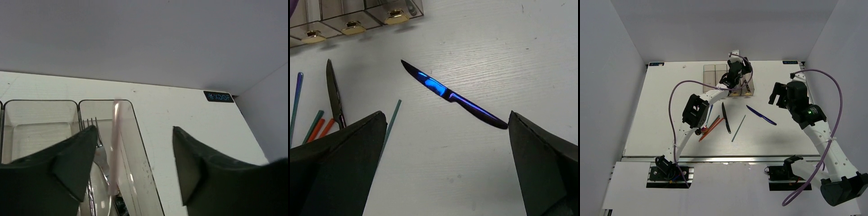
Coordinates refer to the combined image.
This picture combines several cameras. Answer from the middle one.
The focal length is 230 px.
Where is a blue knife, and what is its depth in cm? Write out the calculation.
Location: (453, 97)
Endpoints: (404, 68), (505, 129)
Span in the image = √((505 - 404)² + (129 - 68)²) = 118 px
True span ≈ 20.2 cm
Depth = focal length · true span / span in the image = 230 · 20.2 / 118 = 39.4 cm
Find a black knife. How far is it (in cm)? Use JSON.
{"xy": [334, 94], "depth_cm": 42.4}
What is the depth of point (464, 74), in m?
0.386
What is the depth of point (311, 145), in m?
0.089
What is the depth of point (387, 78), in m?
0.410
